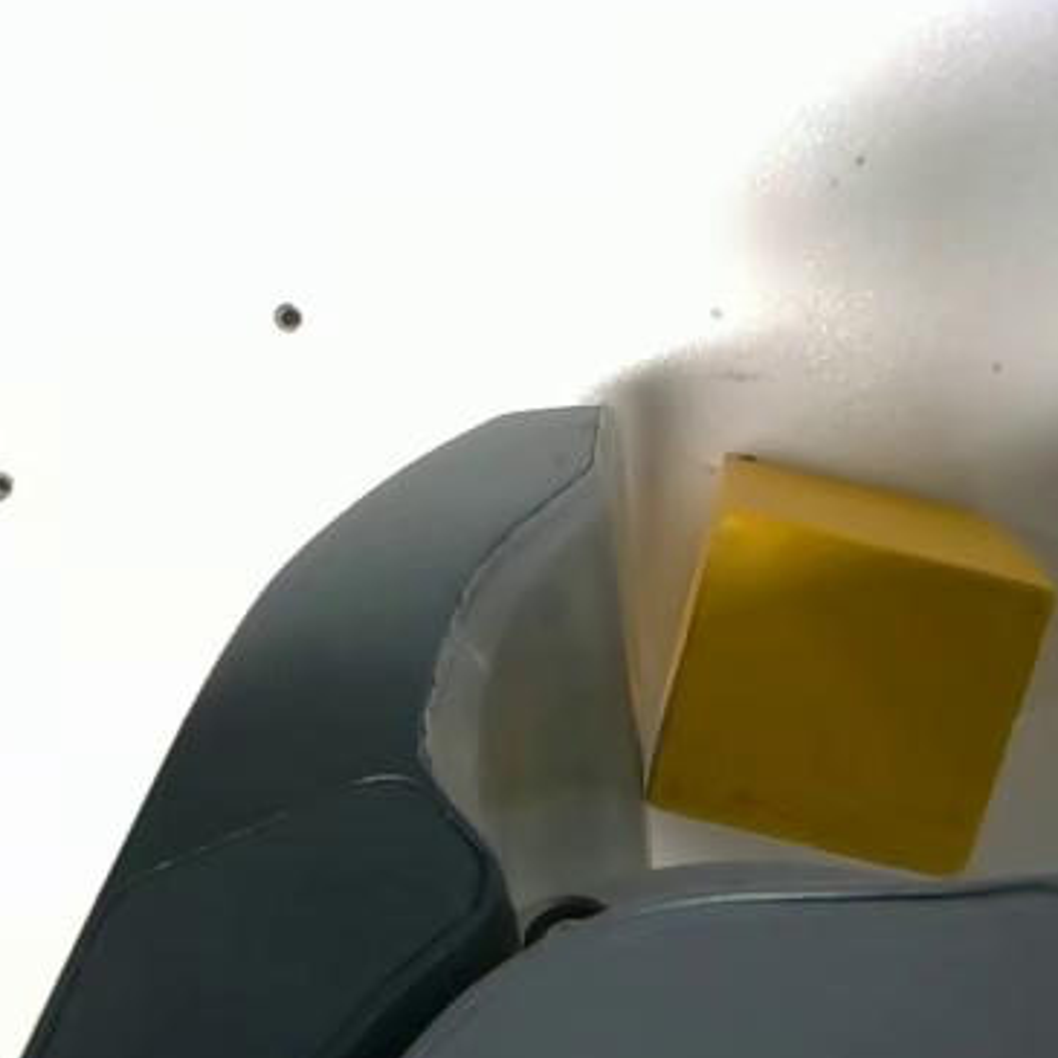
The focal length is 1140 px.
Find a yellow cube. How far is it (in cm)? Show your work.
Location: (865, 624)
Opposite edges: (685, 627), (1017, 710)
Span in the image = √((1017 - 685)² + (710 - 627)²) = 342 px
Physical span ≈ 4.0 cm
Depth = focal length × physical span / span in the image = 1140 × 4.0 / 342 = 13.3 cm
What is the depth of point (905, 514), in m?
0.154
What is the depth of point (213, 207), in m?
0.172
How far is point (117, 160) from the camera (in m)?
0.172
